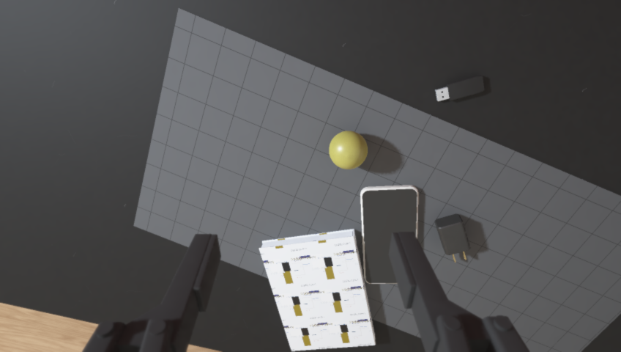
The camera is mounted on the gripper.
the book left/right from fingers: right by 2 cm
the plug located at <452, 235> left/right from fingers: right by 17 cm
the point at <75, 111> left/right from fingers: left by 28 cm
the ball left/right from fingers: right by 5 cm
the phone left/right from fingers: right by 9 cm
